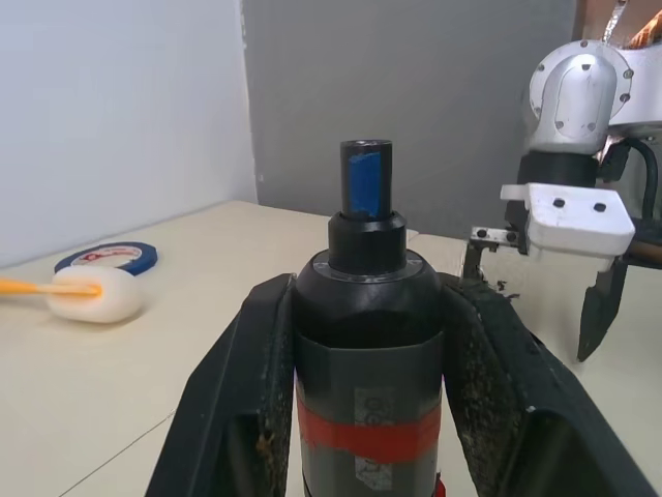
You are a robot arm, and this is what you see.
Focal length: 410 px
- If I'm looking through this camera, how far away is the spot at (349, 261)? [cm] Format: JSON
- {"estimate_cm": 8.3}
- If you measured from the camera, would the spot at (381, 258) or the spot at (619, 74) be closer? Format: JSON
- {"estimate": "spot at (381, 258)"}
- I'd like the distance from the camera to the spot at (250, 38). [cm] Format: JSON
- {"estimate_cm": 77.8}
